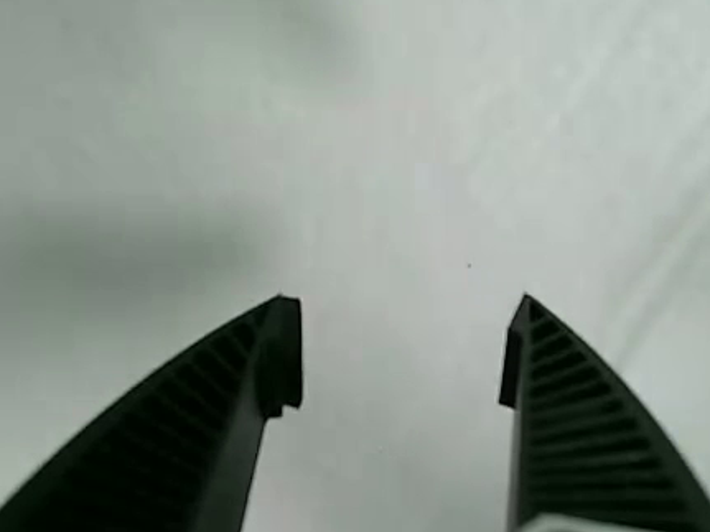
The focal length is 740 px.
**how far away is the surface at (279, 233) from the camera in this shot
I need it in m.**
0.175 m

**The surface at (48, 83) further away than the surface at (73, 317)?**
no

**How far from the camera would you say the surface at (155, 102) is (m)?**
0.161 m

**Please determine how far apart the surface at (251, 134) and the surface at (73, 317) are. I need it in m.**
0.066 m

**What depth would a depth sensor at the camera report for the surface at (356, 272) (m)?**
0.180 m

